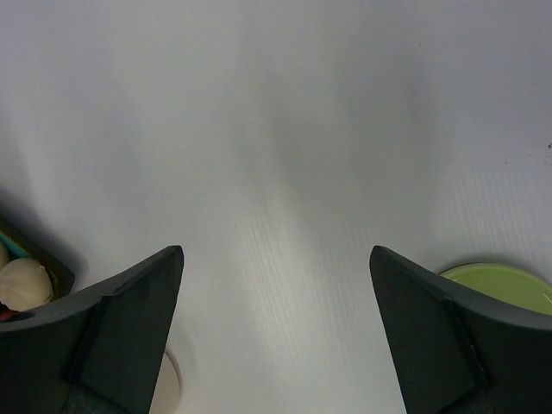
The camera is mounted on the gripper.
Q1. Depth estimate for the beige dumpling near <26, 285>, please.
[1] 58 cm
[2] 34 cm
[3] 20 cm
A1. 2

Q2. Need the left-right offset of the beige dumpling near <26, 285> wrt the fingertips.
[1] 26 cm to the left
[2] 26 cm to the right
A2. 1

